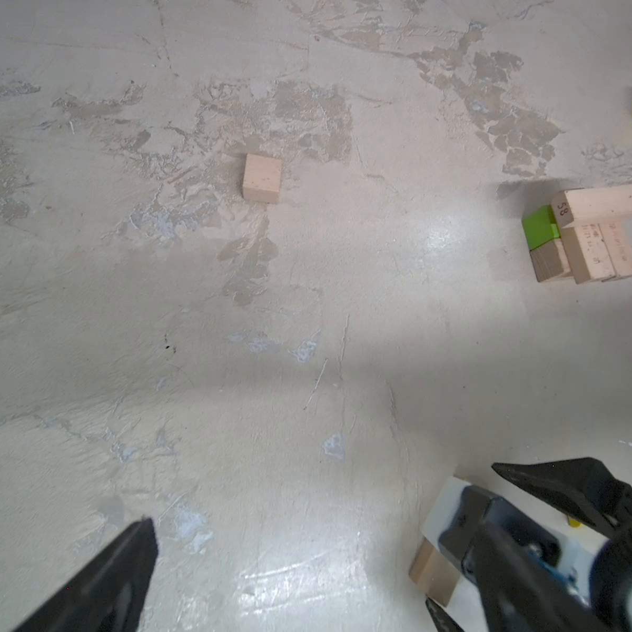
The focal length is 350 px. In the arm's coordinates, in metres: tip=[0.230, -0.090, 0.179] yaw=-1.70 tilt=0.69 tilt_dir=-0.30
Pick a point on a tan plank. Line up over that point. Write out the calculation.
Tan plank: at (431, 569)
Where the gripper would land: (277, 431)
Gap right in the picture: about 0.105 m
Gap up in the picture: about -0.083 m
Picture right, in the arm's axes = (cos(yaw), sin(yaw)) = (cos(-1.70), sin(-1.70)) = (-0.129, -0.992)
Picture up, in the arm's axes = (-sin(yaw), cos(yaw)) = (0.992, -0.129)
Move = gap right * picture right + gap up * picture up = 0.105 * (-0.129, -0.992) + (-0.083) * (0.992, -0.129) = (-0.096, -0.093) m
Goal = tip + move = (0.230, -0.090) + (-0.096, -0.093) = (0.134, -0.183) m
Distance to move = sqrt((-0.096)^2 + (-0.093)^2) = 0.134 m
Lined up to begin with (within 0.02 m)? 0.134 >= 0.02, so no
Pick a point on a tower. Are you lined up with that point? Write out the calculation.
Tower: at (589, 235)
Where the gripper would land: (277, 431)
Gap right in the picture: about 0.251 m
Gap up in the picture: about 0.145 m
Picture right, in the arm's axes = (cos(yaw), sin(yaw)) = (cos(-1.70), sin(-1.70)) = (-0.129, -0.992)
Picture up, in the arm's axes = (-sin(yaw), cos(yaw)) = (0.992, -0.129)
Move = gap right * picture right + gap up * picture up = 0.251 * (-0.129, -0.992) + 0.145 * (0.992, -0.129) = (0.111, -0.268) m
Goal = tip + move = (0.230, -0.090) + (0.111, -0.268) = (0.341, -0.358) m
Distance to move = sqrt(0.111^2 + (-0.268)^2) = 0.290 m
Lined up (within 0.02 m)? 0.290 >= 0.02, so no
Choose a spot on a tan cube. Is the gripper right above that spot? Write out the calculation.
Tan cube: at (262, 178)
Where the gripper would land: (277, 431)
Gap right in the picture: about -0.016 m
Gap up in the picture: about 0.184 m
Picture right, in the arm's axes = (cos(yaw), sin(yaw)) = (cos(-1.70), sin(-1.70)) = (-0.129, -0.992)
Picture up, in the arm's axes = (-sin(yaw), cos(yaw)) = (0.992, -0.129)
Move = gap right * picture right + gap up * picture up = -0.016 * (-0.129, -0.992) + 0.184 * (0.992, -0.129) = (0.185, -0.008) m
Goal = tip + move = (0.230, -0.090) + (0.185, -0.008) = (0.415, -0.098) m
Distance to move = sqrt(0.185^2 + (-0.008)^2) = 0.185 m
Lined up (within 0.02 m)? 0.185 >= 0.02, so no
